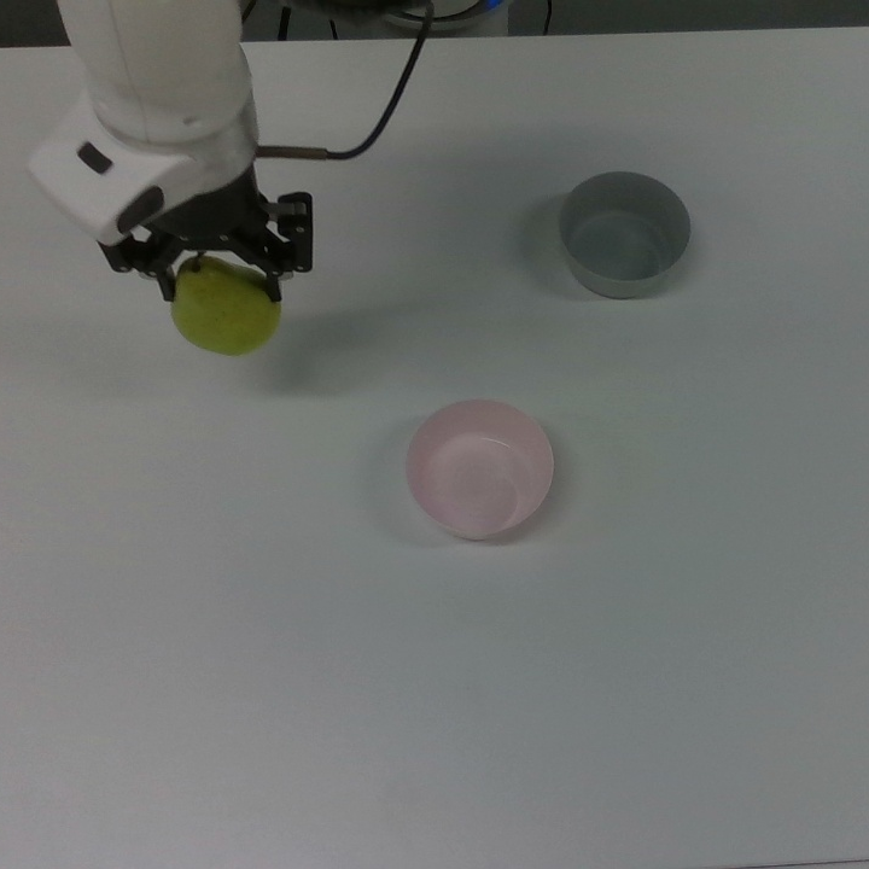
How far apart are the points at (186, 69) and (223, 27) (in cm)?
2.8
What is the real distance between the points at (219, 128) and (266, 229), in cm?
16.4
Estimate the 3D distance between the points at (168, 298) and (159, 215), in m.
0.14
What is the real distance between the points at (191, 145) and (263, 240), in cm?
15.9
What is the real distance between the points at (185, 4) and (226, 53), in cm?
4.6
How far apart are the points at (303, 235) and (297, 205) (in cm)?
2.1
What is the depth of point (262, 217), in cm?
71.0
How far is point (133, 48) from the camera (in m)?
0.52
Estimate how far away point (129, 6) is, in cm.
49.9
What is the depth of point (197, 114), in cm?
57.5
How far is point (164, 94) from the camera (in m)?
0.56
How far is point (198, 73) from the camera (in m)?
0.55
